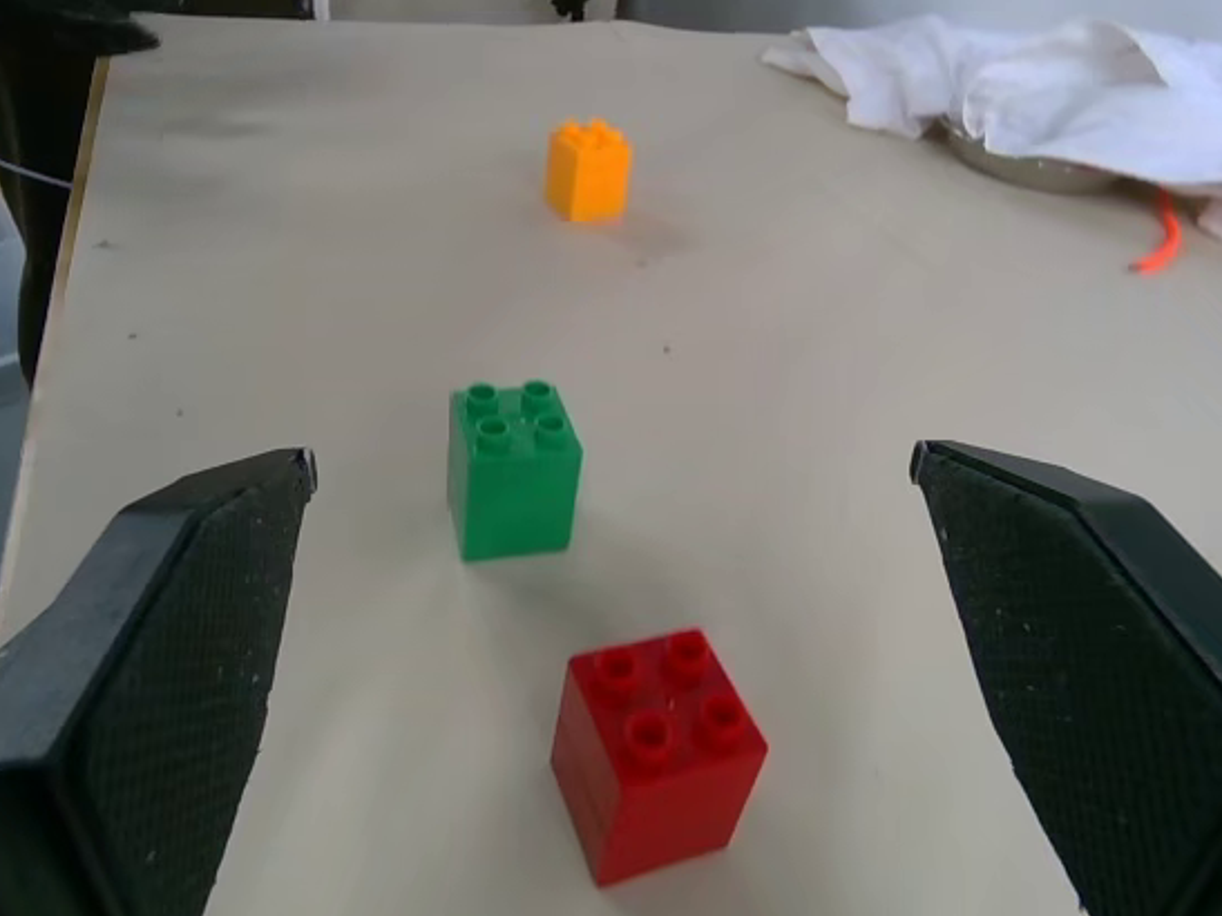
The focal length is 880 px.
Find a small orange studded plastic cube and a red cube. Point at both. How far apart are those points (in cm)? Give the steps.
Small orange studded plastic cube: at (588, 157), depth ≈ 42.9 cm
Red cube: at (660, 749), depth ≈ 15.8 cm
Difference in the image plane ≈ 18.0 cm
Depth difference = 42.9 - 15.8 = 27.1 cm
Total distance = √(difference in the image plane² + depth difference²) = √(18.0² + 27.1²) = 32.5 cm
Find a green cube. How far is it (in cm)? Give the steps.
Position in the image: (514, 450)
Edges: (508, 389), (521, 554)
Apparent size = √((521 - 508)² + (554 - 389)²) = 166 px
Physical size ≈ 4.7 cm
Distance = focal length × physical size / apparent size = 880 × 4.7 / 166 = 24.9 cm
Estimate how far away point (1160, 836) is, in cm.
6.3
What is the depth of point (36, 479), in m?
0.254
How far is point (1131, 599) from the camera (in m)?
0.066
